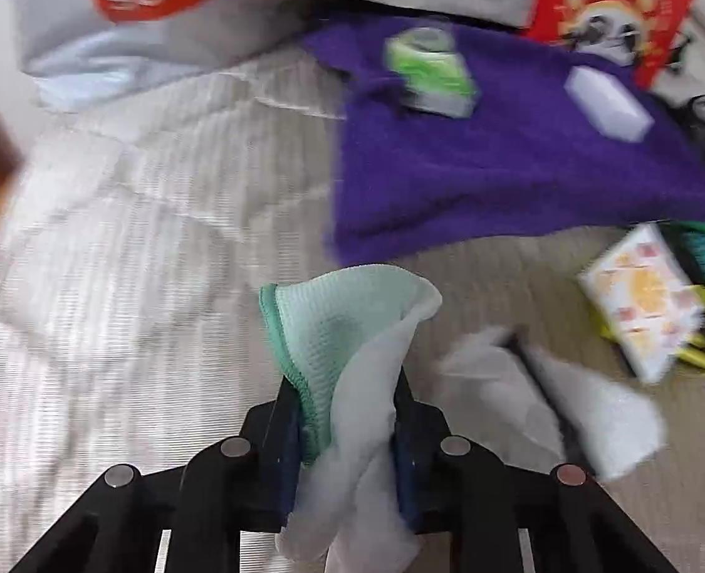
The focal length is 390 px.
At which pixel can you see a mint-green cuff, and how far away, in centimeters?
(349,341), 10.7 centimeters

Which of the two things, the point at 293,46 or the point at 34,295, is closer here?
the point at 34,295

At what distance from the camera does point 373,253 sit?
16.9cm

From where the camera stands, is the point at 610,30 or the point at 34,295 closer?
the point at 34,295

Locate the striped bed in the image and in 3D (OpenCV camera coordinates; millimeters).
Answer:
[111,279], at (-115, -3, 157)

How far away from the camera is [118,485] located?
0.061 meters

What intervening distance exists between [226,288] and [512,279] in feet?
0.456

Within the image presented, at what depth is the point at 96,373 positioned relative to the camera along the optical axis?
134mm

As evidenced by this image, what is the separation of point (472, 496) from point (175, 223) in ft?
0.577

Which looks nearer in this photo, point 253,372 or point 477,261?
point 253,372

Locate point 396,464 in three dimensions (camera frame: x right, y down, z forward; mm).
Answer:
(11, 42, 84)

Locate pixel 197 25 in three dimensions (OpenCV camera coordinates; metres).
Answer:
(-0.106, -0.179, 0.205)

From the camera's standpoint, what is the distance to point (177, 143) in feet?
0.681

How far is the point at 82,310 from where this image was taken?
0.483 ft

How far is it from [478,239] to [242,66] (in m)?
0.221

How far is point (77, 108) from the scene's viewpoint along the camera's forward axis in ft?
0.708

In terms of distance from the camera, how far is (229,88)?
241 millimetres

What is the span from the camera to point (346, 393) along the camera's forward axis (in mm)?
94

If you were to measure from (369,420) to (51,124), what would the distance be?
1.004ft
